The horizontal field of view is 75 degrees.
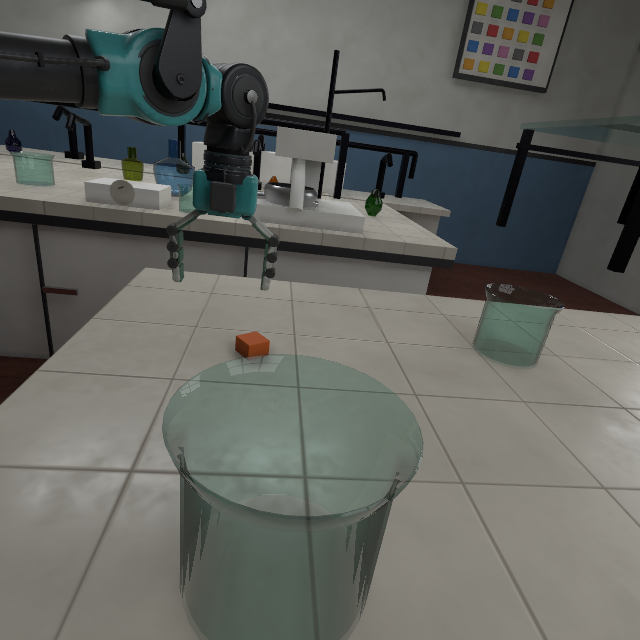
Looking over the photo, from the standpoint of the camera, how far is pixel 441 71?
502.1cm

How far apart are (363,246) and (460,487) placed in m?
1.699

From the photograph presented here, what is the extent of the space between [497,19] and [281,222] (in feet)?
14.668

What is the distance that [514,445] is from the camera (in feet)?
2.210

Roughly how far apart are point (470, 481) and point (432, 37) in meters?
5.672

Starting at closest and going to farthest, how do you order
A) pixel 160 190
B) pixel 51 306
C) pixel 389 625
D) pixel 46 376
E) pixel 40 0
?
pixel 389 625, pixel 46 376, pixel 160 190, pixel 51 306, pixel 40 0

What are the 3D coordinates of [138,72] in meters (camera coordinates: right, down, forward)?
(-0.182, -0.249, 0.417)

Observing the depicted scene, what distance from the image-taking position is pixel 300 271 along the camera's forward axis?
2.261m

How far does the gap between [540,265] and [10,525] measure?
682.5cm

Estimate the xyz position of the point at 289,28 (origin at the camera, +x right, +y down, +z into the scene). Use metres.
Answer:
(-0.346, -3.310, 4.714)

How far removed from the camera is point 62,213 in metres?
1.963

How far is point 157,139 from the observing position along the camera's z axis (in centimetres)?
504.2

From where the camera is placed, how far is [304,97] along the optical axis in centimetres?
500.2

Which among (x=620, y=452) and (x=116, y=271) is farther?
(x=116, y=271)

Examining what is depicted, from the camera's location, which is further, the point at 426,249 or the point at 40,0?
the point at 40,0

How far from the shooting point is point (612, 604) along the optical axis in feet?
1.442

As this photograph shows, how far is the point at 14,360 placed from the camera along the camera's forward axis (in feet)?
7.481

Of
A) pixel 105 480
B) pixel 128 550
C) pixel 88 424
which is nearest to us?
pixel 128 550

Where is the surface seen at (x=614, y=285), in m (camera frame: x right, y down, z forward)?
(3.652, -0.428, 5.149)

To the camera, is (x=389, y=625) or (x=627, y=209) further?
(x=627, y=209)

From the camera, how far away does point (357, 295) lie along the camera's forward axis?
1268mm

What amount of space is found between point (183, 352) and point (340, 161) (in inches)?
119.76

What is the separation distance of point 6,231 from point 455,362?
87.64 inches
